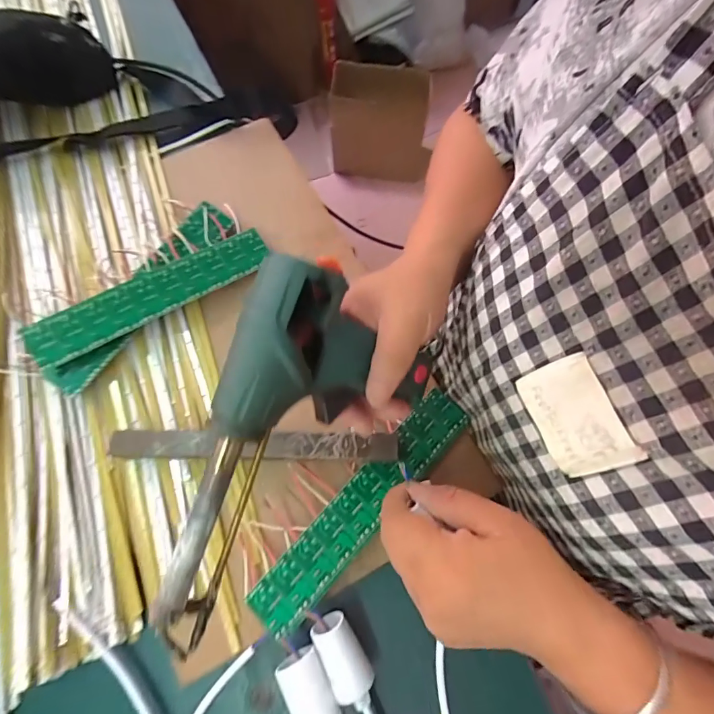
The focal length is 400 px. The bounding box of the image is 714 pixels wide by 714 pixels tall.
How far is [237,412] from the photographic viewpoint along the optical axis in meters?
0.17

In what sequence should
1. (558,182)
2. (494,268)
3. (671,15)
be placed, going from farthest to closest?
(494,268), (558,182), (671,15)

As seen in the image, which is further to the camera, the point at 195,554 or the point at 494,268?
the point at 494,268

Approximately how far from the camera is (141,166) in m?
0.41

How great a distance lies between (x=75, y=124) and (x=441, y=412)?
1.614ft

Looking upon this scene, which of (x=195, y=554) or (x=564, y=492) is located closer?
(x=195, y=554)

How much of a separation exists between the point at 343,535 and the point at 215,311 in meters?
0.21

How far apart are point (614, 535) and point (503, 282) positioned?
0.471 feet

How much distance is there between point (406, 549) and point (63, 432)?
28.4cm

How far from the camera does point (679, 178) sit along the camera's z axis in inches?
6.56

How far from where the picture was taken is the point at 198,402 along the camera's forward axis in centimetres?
33.0

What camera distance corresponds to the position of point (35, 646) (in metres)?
0.26

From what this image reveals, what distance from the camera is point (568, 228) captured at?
0.20 m

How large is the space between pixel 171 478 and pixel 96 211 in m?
0.27

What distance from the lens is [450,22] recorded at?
3.439ft

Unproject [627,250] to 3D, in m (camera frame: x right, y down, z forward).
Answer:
(0.126, -0.050, 0.186)

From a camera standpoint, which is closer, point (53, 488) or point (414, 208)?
point (53, 488)

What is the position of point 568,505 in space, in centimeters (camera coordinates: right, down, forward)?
(11.4, 8.0, 21.6)

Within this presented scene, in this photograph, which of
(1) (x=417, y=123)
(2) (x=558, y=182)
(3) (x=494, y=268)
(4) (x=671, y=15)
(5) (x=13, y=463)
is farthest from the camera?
(1) (x=417, y=123)

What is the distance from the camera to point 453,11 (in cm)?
104.8

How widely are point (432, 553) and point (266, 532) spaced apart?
5.24 inches

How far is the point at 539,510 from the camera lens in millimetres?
248

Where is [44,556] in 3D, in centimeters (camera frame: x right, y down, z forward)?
(-22.4, 14.2, 28.6)
